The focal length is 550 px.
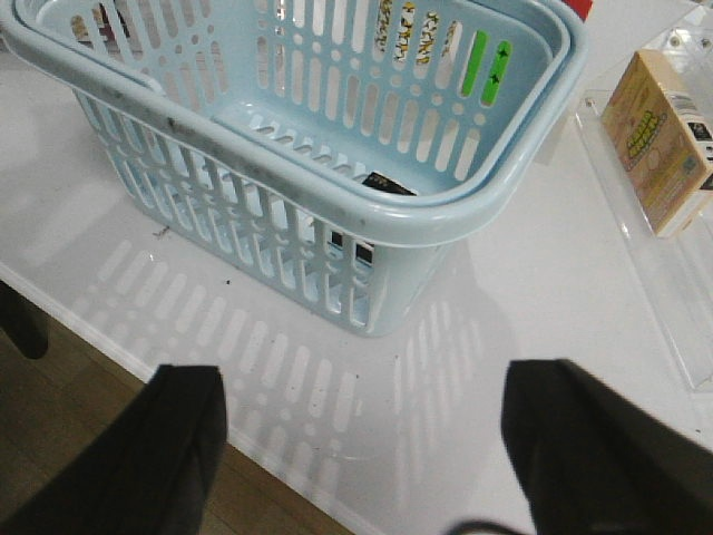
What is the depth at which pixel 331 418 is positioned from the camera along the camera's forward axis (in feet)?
1.222

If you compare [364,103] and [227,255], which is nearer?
[227,255]

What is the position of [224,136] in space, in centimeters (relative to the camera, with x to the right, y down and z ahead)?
(-6.1, -5.6, 25.9)

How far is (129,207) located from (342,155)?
0.191 metres

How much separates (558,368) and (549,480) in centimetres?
2.3

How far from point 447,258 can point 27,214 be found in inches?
13.65

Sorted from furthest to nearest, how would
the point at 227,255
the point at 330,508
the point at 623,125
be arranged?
the point at 623,125 > the point at 227,255 > the point at 330,508

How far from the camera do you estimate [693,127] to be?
442 mm

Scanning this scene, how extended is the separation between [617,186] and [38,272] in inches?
19.82

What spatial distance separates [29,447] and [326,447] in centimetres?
96.7

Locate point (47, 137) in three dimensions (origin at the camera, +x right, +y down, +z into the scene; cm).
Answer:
(-27.8, -10.6, 50.4)

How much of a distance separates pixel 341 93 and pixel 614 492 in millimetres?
438

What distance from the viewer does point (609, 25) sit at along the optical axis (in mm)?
688

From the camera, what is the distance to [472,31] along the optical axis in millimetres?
381

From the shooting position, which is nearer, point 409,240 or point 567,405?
point 567,405

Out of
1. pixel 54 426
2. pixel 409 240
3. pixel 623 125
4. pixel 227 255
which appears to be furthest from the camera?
pixel 54 426

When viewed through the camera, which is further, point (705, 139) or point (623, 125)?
point (623, 125)

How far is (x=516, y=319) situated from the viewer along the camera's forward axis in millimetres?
430

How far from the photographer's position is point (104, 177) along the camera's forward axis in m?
0.481

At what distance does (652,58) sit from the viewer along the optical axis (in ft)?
1.635

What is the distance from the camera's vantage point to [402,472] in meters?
0.356

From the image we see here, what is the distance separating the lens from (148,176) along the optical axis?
1.283 feet

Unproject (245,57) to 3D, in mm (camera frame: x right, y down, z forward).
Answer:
(-98, -179, 501)
